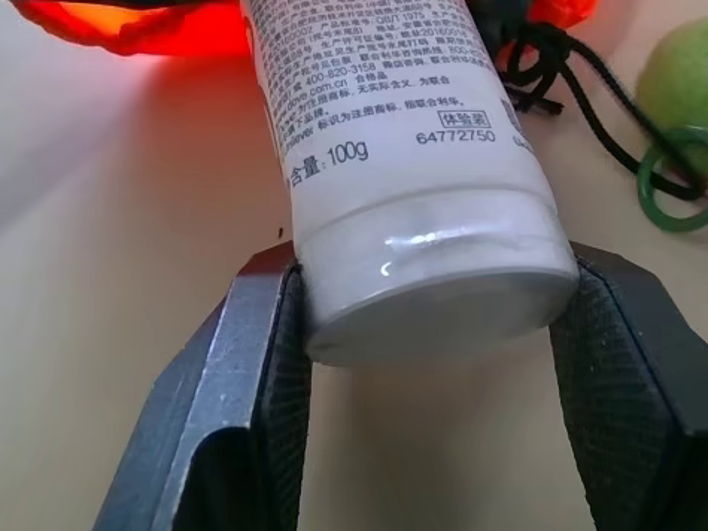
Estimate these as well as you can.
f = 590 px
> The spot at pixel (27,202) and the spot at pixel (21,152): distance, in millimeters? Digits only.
19
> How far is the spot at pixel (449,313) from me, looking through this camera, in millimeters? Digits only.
81
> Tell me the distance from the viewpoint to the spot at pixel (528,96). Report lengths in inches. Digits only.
5.7
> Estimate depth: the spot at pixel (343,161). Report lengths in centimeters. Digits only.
8.4
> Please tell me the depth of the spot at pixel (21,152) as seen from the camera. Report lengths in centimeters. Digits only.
16.1
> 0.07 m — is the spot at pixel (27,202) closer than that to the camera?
No.
